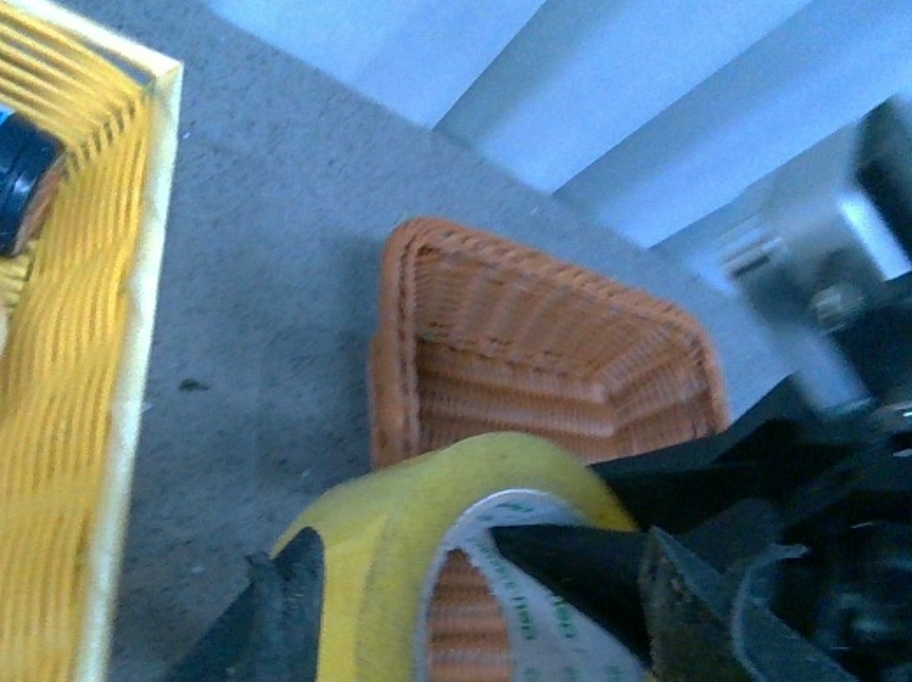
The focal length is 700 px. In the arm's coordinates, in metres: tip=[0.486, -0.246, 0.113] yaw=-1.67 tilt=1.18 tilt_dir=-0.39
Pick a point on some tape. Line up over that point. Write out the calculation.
Tape: at (377, 646)
Spot straight below the gripper: (342, 614)
Error right in the picture ≈ 0.008 m
Error up in the picture ≈ -0.004 m
Picture right, in the arm's axes = (cos(yaw), sin(yaw)) = (cos(-1.67), sin(-1.67)) = (-0.099, -0.995)
Picture up, in the arm's axes = (-sin(yaw), cos(yaw)) = (0.995, -0.099)
Move = error right × picture right + error up × picture up = 0.008 × (-0.099, -0.995) + (-0.004) × (0.995, -0.099) = (-0.005, -0.008) m
New position = tip + move = (0.486, -0.246) + (-0.005, -0.008) = (0.481, -0.254) m
Distance to move = √((-0.005)² + (-0.008)²) = 0.009 m
Lined up already (within 0.02 m)? 0.009 < 0.02, so yes
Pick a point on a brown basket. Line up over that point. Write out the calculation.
Brown basket: at (550, 347)
Spot straight below the gripper: (342, 614)
Error right in the picture ≈ 0.195 m
Error up in the picture ≈ 0.224 m
Picture right, in the arm's axes = (cos(yaw), sin(yaw)) = (cos(-1.67), sin(-1.67)) = (-0.099, -0.995)
Picture up, in the arm's axes = (-sin(yaw), cos(yaw)) = (0.995, -0.099)
Move = error right × picture right + error up × picture up = 0.195 × (-0.099, -0.995) + 0.224 × (0.995, -0.099) = (0.204, -0.216) m
New position = tip + move = (0.486, -0.246) + (0.204, -0.216) = (0.690, -0.462) m
Distance to move = √(0.204² + (-0.216)²) = 0.297 m
Lined up already (within 0.02 m)? 0.297 ≥ 0.02, so no
